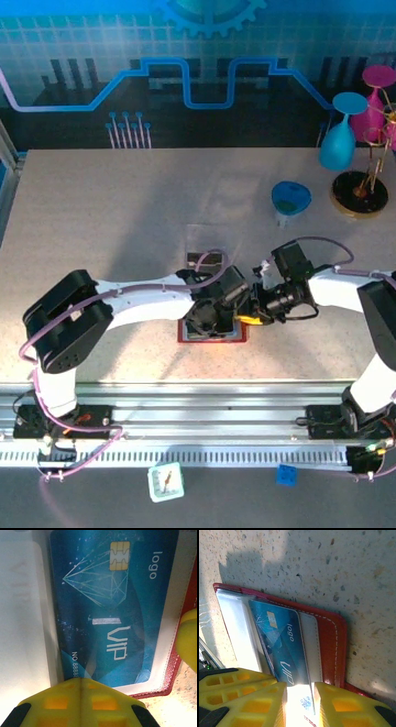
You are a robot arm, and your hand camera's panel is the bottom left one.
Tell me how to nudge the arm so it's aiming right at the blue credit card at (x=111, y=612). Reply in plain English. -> Move 0.014 metres to the right and 0.045 metres up to align with the blue credit card at (x=111, y=612).
